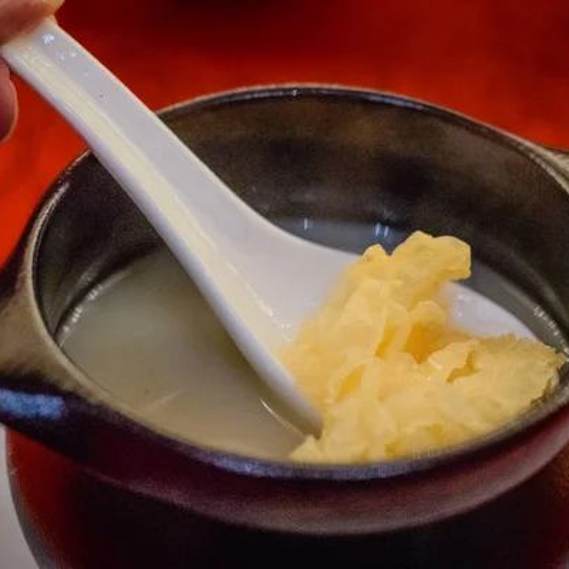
Looking at the picture, what's the actual width of the yellow food in soup (cm)? Answer: 5.3
Tell me how far into the scene the pot handle seen at (13, 363) sits, measured from the camera. (in cm) Answer: 23.5
